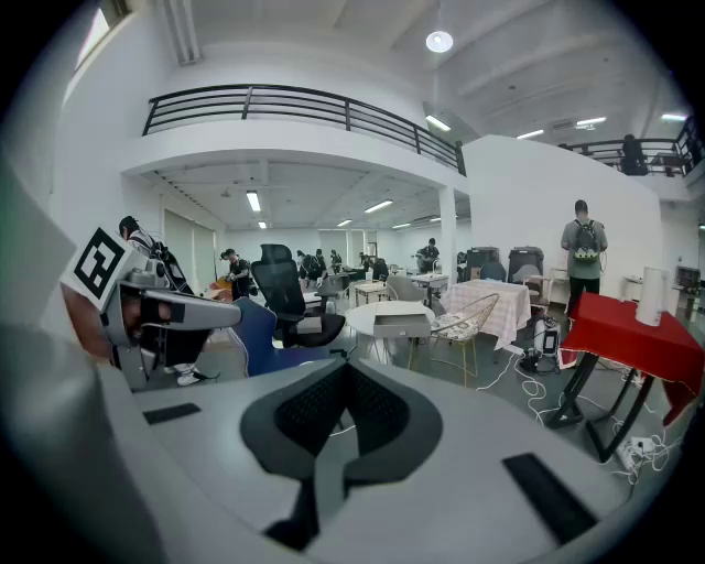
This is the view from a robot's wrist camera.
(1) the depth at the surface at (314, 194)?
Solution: 387.4 centimetres.
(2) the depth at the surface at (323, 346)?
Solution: 108.2 centimetres.
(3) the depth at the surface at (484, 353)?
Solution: 136.1 centimetres.
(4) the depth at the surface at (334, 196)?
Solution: 415.1 centimetres.
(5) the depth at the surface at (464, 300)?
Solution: 141.0 centimetres.
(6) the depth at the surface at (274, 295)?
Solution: 132.3 centimetres.
